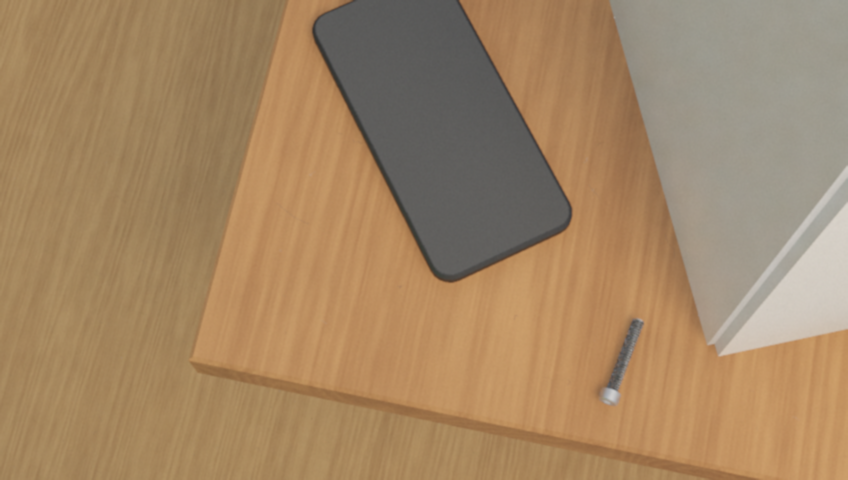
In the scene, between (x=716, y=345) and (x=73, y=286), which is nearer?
(x=716, y=345)

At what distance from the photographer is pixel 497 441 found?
131.6 cm

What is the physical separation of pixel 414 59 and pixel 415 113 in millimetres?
28

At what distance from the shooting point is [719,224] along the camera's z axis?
57.2 centimetres

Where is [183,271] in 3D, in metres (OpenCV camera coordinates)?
(-0.239, 0.031, 1.371)

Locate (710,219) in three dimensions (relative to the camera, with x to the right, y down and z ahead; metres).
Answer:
(0.121, -0.009, 0.585)

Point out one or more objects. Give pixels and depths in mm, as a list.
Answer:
- bolt [621,364]: 624 mm

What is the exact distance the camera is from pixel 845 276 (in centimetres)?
53.2

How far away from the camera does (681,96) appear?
591 millimetres

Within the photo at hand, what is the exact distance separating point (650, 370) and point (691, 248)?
59 millimetres

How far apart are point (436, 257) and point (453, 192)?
33 millimetres

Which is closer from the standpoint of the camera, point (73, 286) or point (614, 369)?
point (614, 369)

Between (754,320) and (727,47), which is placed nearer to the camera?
(727,47)

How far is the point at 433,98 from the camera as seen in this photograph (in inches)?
26.16

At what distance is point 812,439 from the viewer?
0.62 metres

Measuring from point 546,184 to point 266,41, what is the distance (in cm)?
84.9

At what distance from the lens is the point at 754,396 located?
62.7cm

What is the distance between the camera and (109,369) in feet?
4.40
